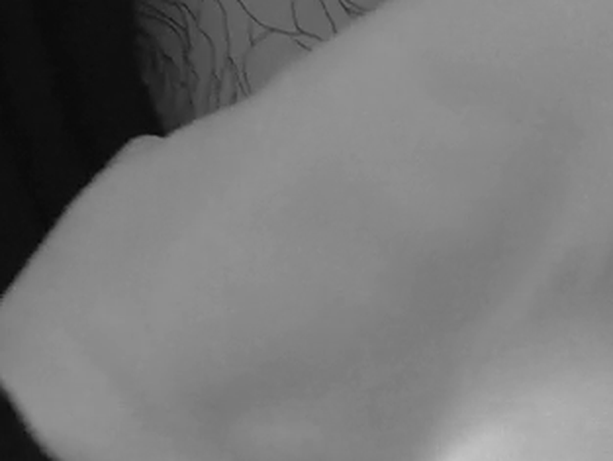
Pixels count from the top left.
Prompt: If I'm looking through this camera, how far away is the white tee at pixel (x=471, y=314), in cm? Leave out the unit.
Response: 9.5

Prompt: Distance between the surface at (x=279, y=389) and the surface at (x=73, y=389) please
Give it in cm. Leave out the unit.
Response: 2.4

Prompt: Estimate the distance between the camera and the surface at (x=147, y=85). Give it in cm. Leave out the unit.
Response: 12.1

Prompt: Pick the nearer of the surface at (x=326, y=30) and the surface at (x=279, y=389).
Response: surface at (x=279, y=389)

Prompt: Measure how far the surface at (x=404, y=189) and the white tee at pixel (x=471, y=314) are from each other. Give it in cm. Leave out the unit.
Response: 1.8

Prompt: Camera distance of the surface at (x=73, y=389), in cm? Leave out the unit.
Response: 8.8

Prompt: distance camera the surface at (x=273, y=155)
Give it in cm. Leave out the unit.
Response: 9.6

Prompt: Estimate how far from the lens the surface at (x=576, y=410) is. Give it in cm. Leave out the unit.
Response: 9.1

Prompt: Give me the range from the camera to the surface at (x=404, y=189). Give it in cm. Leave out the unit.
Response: 9.5

